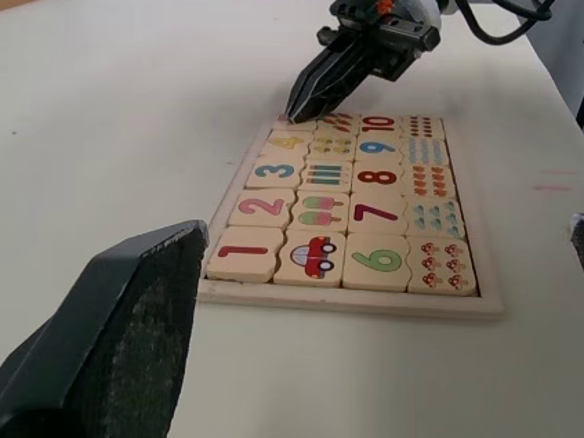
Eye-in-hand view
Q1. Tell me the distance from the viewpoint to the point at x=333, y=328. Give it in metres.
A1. Around 0.210 metres.

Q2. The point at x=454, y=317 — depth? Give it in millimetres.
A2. Estimated at 211 millimetres.

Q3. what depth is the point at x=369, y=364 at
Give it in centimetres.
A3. The depth is 19.5 centimetres.

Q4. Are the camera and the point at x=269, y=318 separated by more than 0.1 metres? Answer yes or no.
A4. Yes.

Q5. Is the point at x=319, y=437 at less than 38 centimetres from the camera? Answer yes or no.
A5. Yes.

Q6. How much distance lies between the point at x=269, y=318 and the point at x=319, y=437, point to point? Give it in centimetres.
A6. It comes to 5.4 centimetres.

